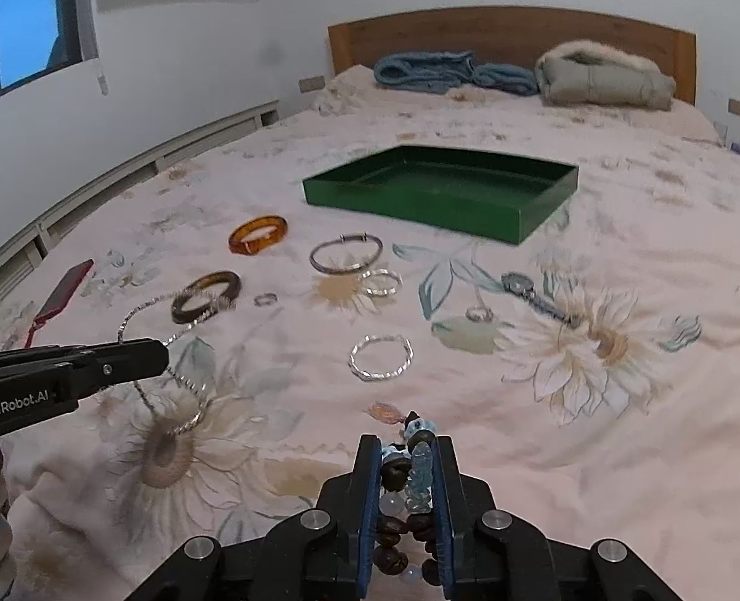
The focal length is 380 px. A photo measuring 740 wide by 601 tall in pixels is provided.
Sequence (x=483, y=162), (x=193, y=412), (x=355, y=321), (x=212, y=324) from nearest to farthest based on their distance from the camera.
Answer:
(x=193, y=412) → (x=355, y=321) → (x=212, y=324) → (x=483, y=162)

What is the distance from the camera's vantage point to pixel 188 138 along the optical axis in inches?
63.40

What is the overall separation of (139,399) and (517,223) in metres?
0.347

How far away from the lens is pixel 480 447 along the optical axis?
0.568ft

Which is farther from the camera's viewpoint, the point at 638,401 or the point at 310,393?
the point at 310,393

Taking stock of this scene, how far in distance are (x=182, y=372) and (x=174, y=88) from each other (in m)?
1.787

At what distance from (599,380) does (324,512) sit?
0.183 metres

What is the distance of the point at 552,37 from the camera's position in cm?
131.6

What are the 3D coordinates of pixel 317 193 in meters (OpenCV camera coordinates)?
(-0.070, -0.141, 0.482)

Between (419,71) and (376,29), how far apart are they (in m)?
0.558

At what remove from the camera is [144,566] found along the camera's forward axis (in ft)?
0.473

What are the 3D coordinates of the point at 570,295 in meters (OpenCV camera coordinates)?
(0.151, -0.007, 0.260)

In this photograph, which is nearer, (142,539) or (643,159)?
(142,539)

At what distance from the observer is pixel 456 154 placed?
55.5 cm

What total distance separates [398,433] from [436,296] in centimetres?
12.6

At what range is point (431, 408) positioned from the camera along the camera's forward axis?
19.8 centimetres

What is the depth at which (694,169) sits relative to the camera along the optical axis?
1.747 feet

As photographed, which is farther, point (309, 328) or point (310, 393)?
point (309, 328)

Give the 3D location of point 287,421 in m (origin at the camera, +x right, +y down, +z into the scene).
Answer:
(-0.048, 0.068, 0.208)

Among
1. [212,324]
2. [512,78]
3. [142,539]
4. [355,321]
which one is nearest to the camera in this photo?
[142,539]

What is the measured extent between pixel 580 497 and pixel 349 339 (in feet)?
0.574

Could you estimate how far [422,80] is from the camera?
1.398 m

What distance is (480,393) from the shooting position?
0.199 meters
